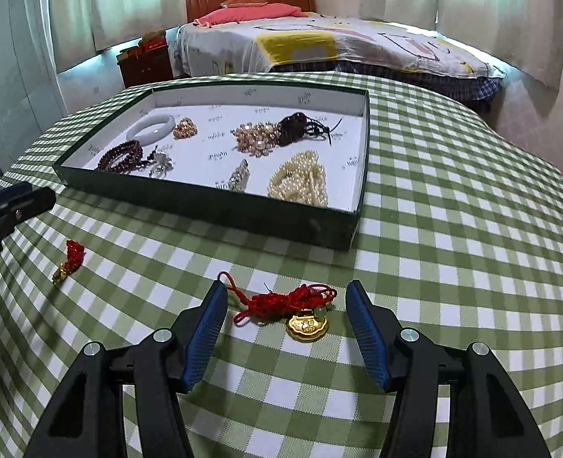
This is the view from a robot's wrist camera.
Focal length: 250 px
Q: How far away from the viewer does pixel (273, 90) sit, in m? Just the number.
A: 0.287
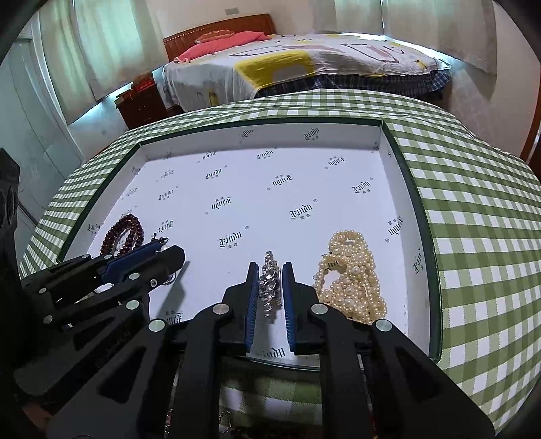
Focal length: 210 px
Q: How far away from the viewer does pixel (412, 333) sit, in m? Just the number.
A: 0.086
